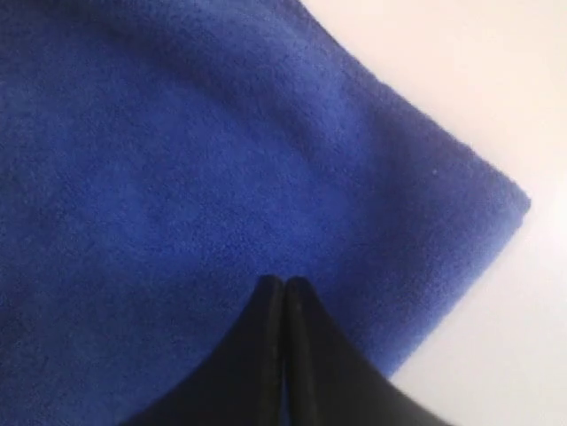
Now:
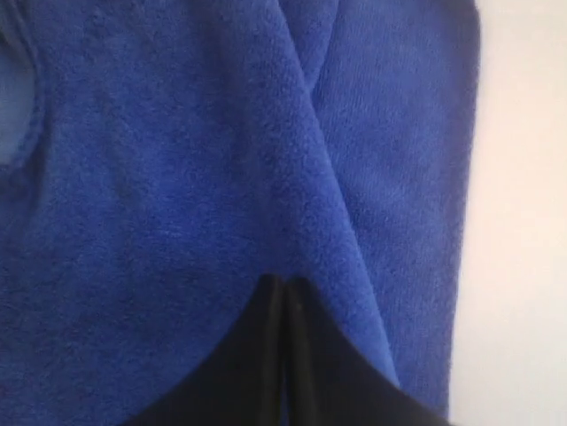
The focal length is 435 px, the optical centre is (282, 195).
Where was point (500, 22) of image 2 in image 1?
out of view
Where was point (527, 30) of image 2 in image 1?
out of view
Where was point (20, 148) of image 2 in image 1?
out of view
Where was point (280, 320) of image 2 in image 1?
on the gripper
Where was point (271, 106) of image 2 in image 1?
out of view
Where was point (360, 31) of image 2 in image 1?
out of view
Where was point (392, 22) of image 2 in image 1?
out of view
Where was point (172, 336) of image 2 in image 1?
out of view
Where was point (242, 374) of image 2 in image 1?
on the gripper
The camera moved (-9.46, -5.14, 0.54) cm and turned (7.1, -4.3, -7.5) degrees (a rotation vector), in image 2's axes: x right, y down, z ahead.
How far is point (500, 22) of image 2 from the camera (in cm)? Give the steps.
In image 1: out of view, so can't triangulate
Depth ~ 15.9 cm
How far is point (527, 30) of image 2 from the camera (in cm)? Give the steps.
In image 1: out of view, so can't triangulate
Depth ~ 15.9 cm
